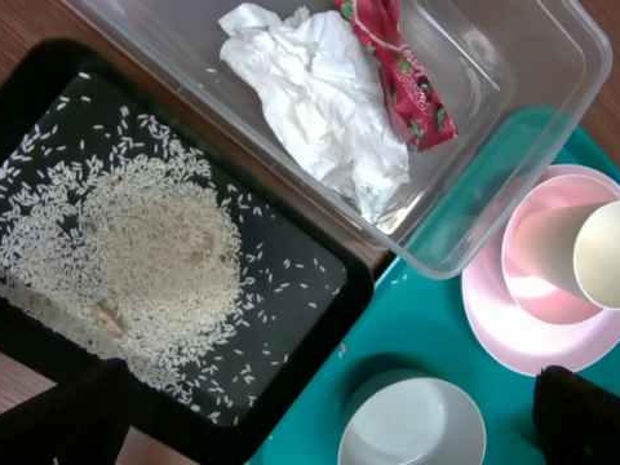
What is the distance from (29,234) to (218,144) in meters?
0.146

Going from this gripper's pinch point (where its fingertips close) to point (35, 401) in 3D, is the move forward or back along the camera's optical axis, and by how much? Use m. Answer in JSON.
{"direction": "back", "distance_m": 0.022}

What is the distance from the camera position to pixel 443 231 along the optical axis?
0.990ft

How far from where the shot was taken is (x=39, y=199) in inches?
11.90

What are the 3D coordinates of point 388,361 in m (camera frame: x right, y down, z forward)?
(0.067, 0.110, 0.355)

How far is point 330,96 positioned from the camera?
0.963 feet

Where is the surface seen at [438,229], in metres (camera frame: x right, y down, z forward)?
(0.097, -0.002, 0.312)

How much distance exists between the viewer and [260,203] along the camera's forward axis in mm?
325

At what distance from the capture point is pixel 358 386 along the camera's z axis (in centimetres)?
35.4

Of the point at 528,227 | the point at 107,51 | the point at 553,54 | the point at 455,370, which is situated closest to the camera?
the point at 553,54

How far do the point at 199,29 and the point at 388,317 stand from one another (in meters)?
0.265

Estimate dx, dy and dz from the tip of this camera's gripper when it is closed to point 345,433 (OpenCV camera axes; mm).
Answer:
(22, 119, 223)

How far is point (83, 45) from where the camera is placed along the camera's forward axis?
0.946ft

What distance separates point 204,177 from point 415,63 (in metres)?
0.169

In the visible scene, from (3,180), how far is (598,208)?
40.4 centimetres

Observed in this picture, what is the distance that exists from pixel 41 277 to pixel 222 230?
0.130m

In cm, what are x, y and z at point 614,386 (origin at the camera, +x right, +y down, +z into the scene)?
(30.2, 15.4, 39.4)

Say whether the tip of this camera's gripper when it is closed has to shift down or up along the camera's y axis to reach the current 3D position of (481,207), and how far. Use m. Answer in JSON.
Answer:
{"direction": "up", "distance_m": 0.050}

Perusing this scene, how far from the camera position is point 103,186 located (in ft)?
1.006

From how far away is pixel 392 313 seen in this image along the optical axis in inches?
13.83

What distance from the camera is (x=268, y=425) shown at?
0.327 meters

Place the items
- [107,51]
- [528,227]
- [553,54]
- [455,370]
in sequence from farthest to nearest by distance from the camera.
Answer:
[455,370] > [528,227] > [107,51] > [553,54]

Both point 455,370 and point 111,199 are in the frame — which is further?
point 455,370

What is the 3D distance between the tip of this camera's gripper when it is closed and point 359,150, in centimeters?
22.5

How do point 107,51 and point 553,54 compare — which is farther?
point 107,51

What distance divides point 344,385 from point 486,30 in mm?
309

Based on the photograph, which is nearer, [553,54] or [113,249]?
[553,54]
